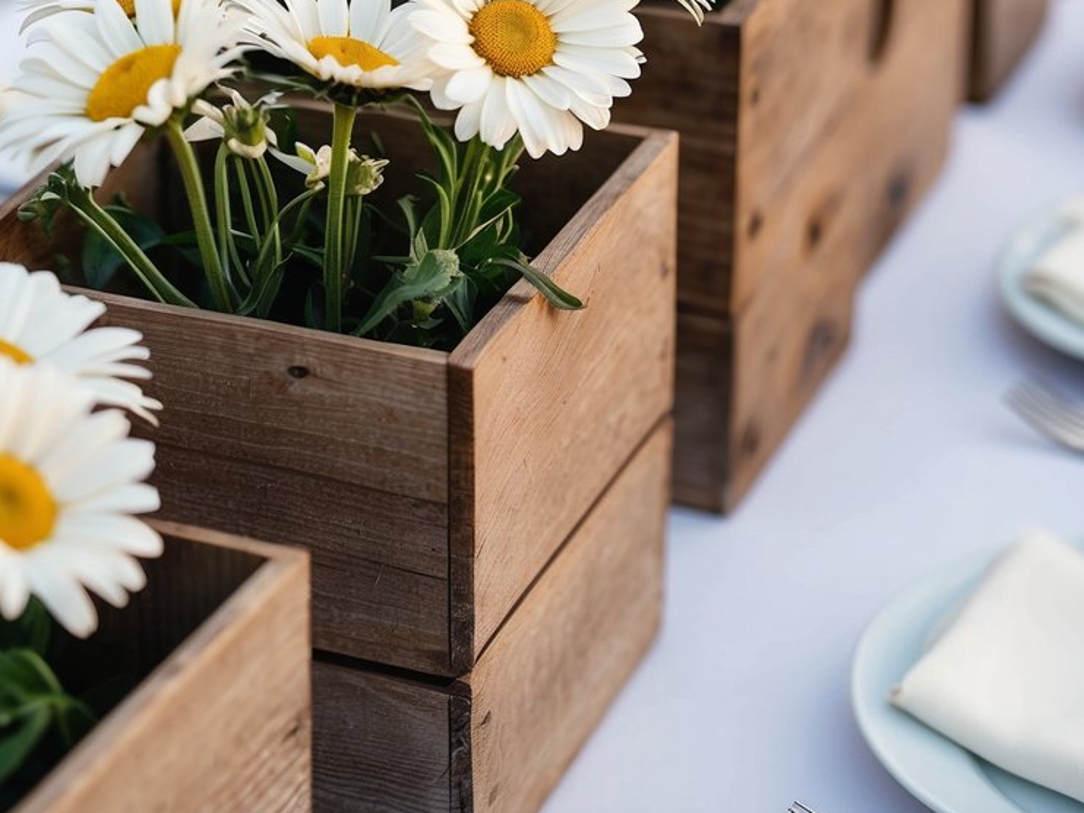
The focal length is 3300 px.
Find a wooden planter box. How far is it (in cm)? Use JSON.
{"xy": [445, 508], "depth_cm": 88.1}
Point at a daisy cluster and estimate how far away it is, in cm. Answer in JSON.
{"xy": [356, 53], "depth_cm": 85.1}
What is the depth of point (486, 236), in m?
0.928
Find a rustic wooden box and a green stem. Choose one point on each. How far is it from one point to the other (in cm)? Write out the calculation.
Rustic wooden box: pixel (803, 104), depth ≈ 114.9 cm
Green stem: pixel (338, 212), depth ≈ 89.3 cm
Gap across the image ≈ 15.6 cm
Depth gap = 114.9 − 89.3 = 25.6 cm
Total distance = √(gap across the image² + depth gap²) = √(15.6² + 25.6²) = 30.0 cm
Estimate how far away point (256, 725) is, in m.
0.793
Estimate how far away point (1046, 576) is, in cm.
100.5
